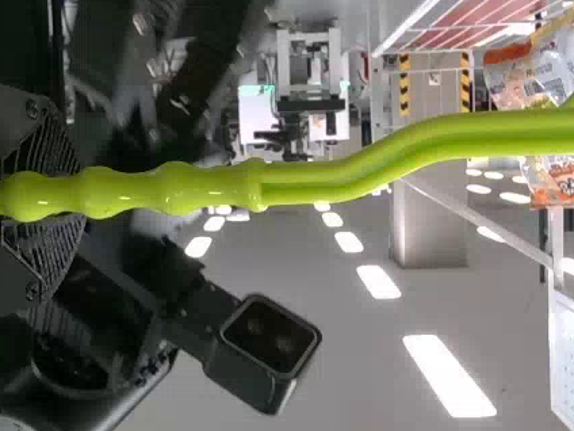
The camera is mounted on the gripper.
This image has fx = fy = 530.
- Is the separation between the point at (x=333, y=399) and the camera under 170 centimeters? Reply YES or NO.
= NO
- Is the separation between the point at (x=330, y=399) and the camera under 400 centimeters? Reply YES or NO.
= YES
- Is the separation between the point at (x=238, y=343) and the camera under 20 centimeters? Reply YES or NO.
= NO
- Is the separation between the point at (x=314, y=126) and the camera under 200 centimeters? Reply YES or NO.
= NO
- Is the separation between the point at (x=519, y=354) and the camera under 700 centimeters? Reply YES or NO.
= YES
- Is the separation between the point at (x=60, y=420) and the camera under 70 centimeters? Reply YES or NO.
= YES
